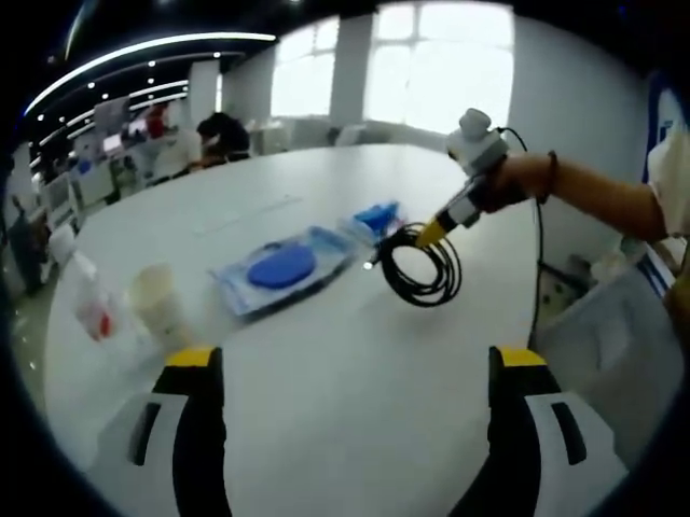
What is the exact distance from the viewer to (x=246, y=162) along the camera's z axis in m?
0.912

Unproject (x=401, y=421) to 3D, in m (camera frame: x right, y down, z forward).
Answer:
(0.043, 0.154, 0.164)

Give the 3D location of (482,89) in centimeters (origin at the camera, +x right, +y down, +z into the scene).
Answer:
(126.4, -160.9, 155.5)

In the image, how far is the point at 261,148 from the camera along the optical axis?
2.669 metres

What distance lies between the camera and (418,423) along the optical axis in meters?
0.162

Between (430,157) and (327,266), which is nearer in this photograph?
(327,266)

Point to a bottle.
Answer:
(92,303)

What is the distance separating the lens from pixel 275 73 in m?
3.147

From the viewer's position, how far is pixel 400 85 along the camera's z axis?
82.10 inches

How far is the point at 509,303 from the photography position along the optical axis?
0.995 ft

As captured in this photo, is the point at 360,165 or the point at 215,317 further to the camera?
the point at 360,165

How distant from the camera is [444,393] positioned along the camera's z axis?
7.40 inches

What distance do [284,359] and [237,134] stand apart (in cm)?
256.4

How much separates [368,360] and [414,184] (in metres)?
0.686

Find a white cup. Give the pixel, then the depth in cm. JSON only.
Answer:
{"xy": [160, 303], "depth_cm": 15.5}

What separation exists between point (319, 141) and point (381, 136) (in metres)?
0.748

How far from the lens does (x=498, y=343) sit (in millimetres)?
239

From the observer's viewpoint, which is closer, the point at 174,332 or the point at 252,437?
the point at 252,437

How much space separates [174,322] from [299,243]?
237 mm
